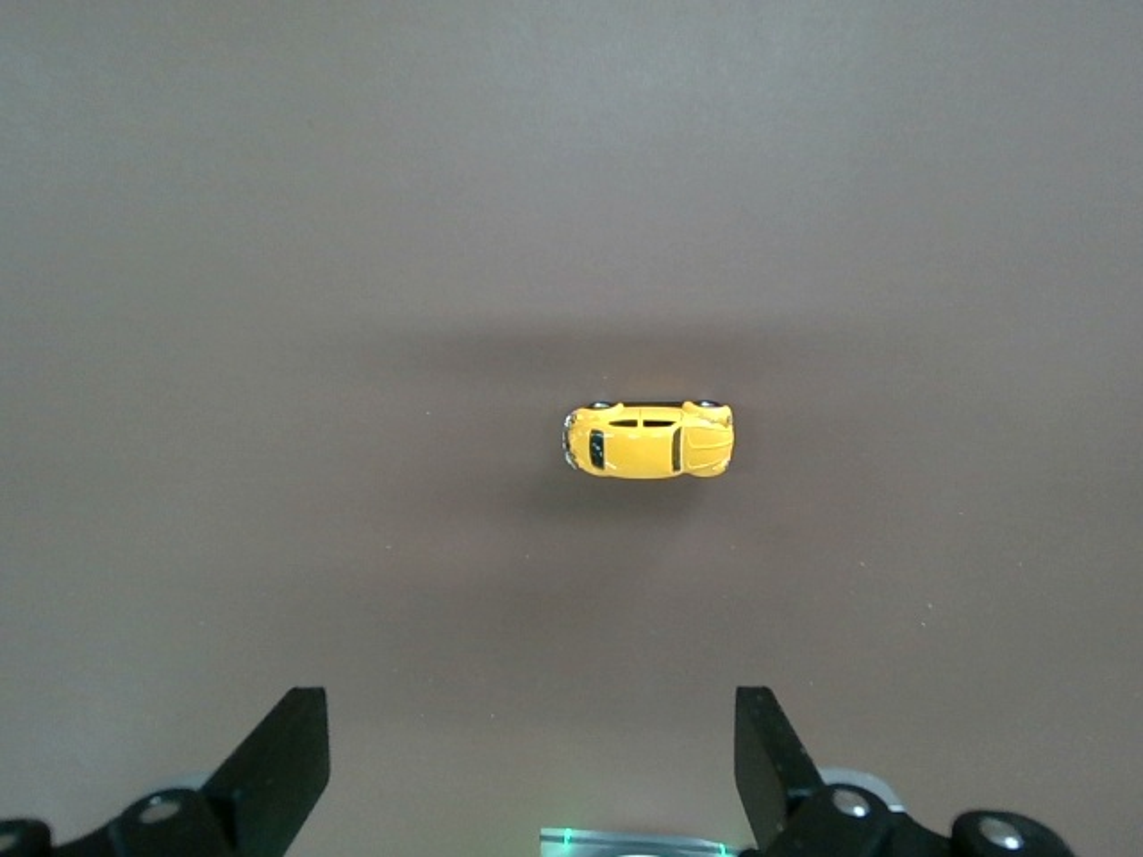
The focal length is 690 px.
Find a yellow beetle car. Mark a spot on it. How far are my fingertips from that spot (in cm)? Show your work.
Where the fingertips would meet: at (533, 697), depth: about 16.4 cm
Yellow beetle car: at (640, 438), depth: about 42.8 cm
Ahead = object depth - fingertip depth = 42.8 - 16.4 = 26.4 cm
Right of the fingertips: about 4.9 cm
Down from the fingertips: about -6.1 cm
Distance = sqrt(ahead^2 + right^2 + down^2) = sqrt(26.4^2 + 4.9^2 + (-6.1)^2) = 27.5 cm
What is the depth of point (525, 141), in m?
0.41
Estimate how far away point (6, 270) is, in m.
0.46
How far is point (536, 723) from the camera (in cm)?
55.5
